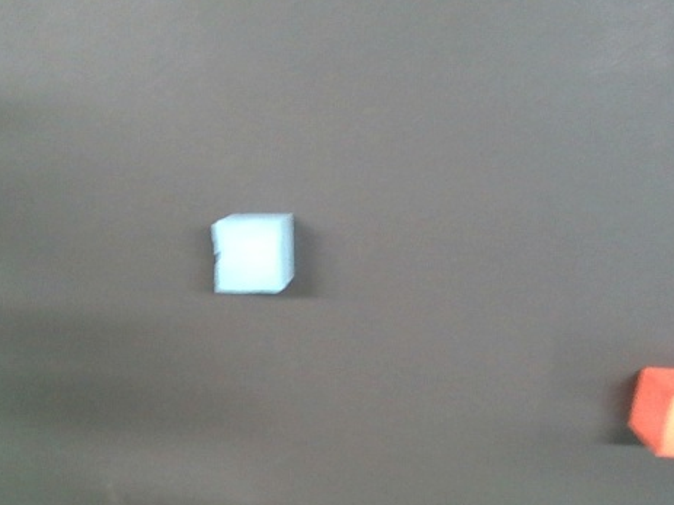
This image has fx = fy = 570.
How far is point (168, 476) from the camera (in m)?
0.630
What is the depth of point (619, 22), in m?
0.456
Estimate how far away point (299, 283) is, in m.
0.550
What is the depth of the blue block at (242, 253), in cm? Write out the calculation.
Physical size ≈ 7.2 cm
Opposite edges: (214, 253), (293, 253)
Size in pixels = 293 − 214 = 79 px
Distance = focal length × physical size / size in pixels = 570 × 7.2 / 79 = 51.9 cm
